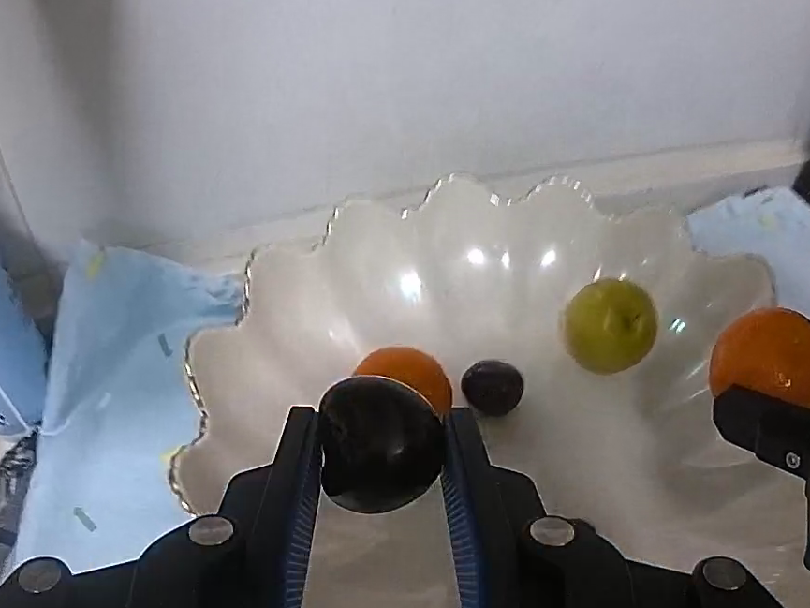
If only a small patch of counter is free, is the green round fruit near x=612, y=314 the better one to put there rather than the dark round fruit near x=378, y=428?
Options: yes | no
no
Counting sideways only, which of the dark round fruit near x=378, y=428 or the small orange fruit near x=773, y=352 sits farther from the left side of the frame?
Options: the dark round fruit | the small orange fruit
the small orange fruit
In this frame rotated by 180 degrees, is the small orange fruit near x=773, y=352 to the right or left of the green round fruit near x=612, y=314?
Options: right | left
left
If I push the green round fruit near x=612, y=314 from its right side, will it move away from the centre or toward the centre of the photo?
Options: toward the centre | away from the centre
toward the centre
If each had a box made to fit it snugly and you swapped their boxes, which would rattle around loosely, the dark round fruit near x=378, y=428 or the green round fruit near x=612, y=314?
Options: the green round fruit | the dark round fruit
the dark round fruit
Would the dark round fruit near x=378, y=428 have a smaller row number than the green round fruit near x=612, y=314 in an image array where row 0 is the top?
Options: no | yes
no
